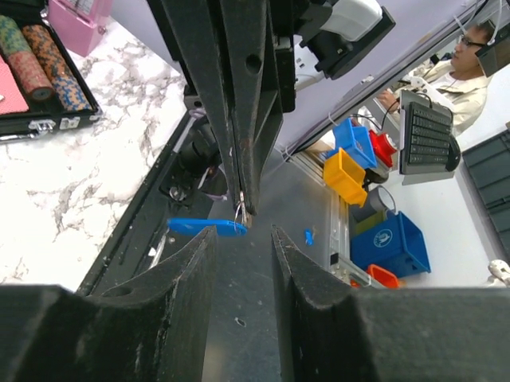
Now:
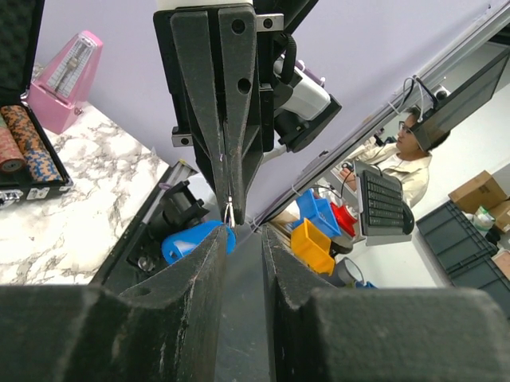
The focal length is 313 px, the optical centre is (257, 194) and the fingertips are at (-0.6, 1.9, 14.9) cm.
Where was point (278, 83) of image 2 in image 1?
[309, 6]
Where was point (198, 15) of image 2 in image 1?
out of view
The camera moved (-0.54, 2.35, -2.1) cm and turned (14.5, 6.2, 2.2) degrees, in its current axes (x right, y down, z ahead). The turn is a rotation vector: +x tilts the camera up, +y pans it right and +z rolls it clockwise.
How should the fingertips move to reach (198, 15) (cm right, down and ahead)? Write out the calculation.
In image 1: out of view, so can't triangulate
Depth by eye ≈ 17.3 cm
Right of the camera = (x - centre x) × depth / focal length = (198 - 257) × 17.3 / 313 = -3.3 cm
Down from the camera = (y - centre y) × depth / focal length = (15 - 194) × 17.3 / 313 = -9.9 cm
From the fingertips = (right, down, depth) - fingertips = (-3.3, -9.9, 17.3) - (-0.6, 1.9, 14.9) = (-2.7, -11.8, 2.4) cm
Between the fingers? no
